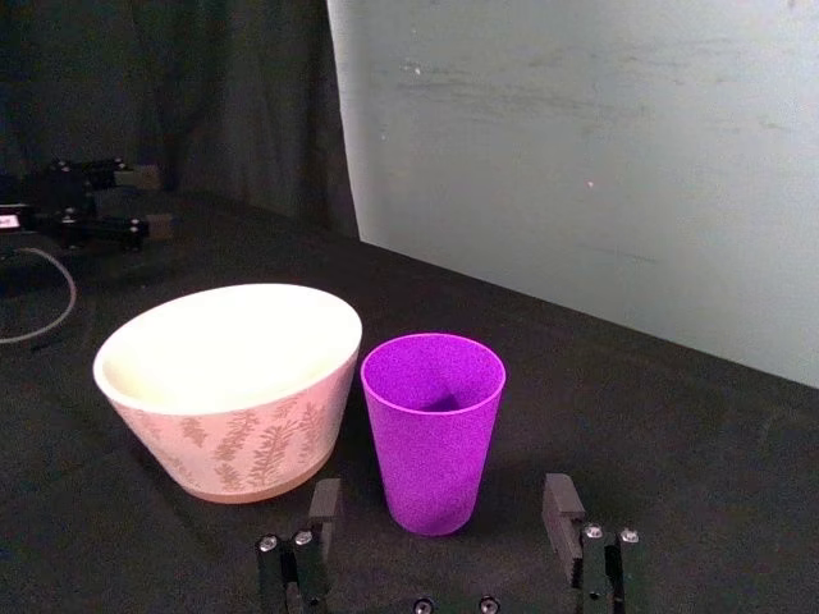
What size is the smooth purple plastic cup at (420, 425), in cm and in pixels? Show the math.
Real size ≈ 10.0 cm
Endpoints: (397, 523), (443, 334)
Size in pixels = √((443 - 397)² + (523 - 334)²) = 195 px
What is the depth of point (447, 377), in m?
0.259
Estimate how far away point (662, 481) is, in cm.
29.4
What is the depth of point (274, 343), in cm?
32.9
